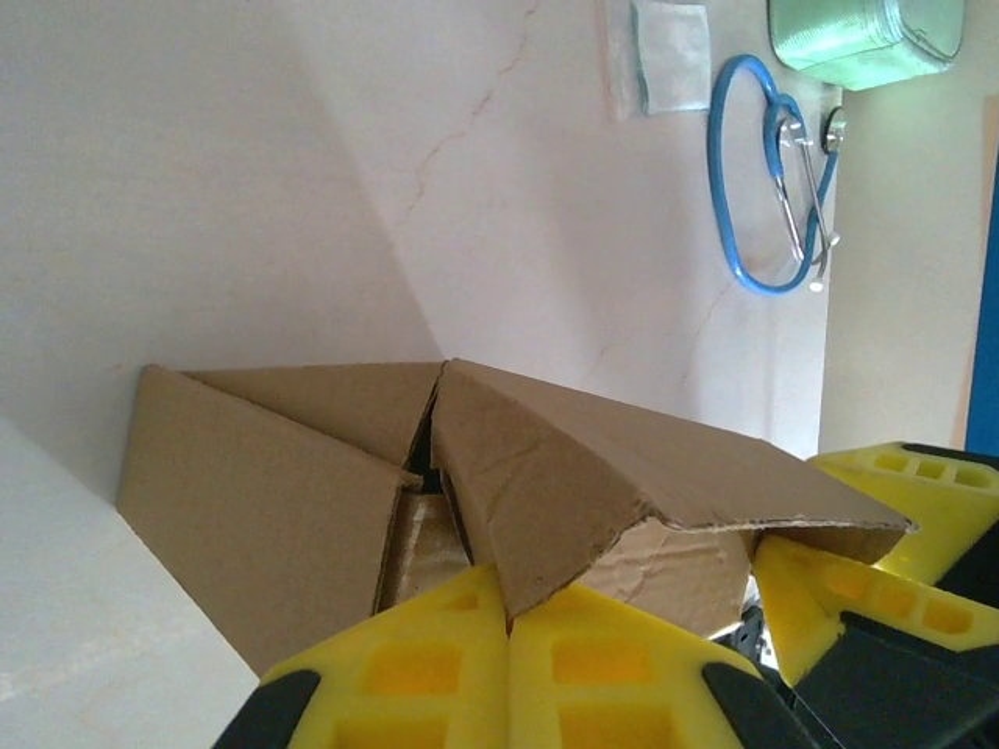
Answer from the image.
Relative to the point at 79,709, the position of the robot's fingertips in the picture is higher.
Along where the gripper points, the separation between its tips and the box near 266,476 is 52 millimeters.
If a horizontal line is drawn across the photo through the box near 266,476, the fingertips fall below it.
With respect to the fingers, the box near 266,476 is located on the left.
